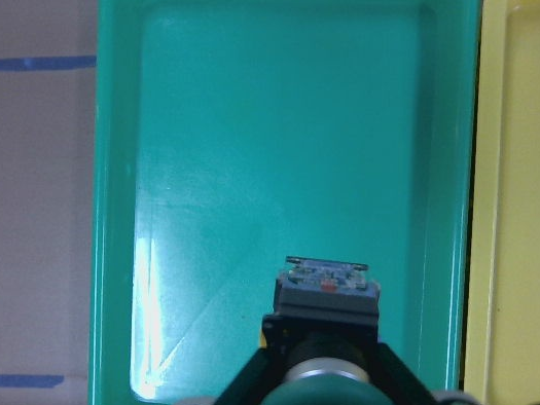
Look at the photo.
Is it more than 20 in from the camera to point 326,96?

No.

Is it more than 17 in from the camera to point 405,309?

No.

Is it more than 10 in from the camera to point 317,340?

No.

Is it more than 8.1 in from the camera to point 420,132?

Yes.

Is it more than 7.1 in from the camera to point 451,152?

Yes.

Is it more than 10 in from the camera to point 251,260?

Yes.

